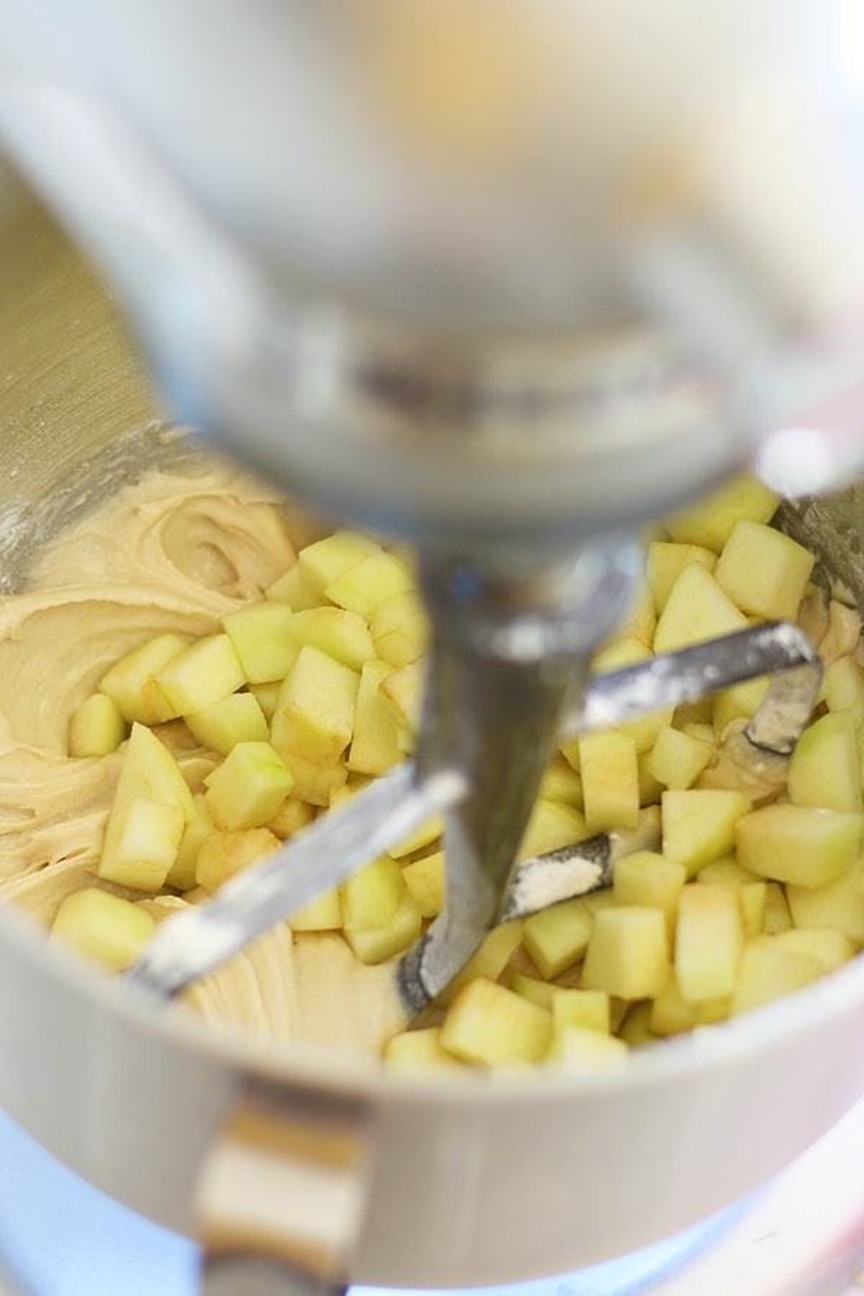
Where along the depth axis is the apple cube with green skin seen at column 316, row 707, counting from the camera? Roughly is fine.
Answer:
That's 38 centimetres.
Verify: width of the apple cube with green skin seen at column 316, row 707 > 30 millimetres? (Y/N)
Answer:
N
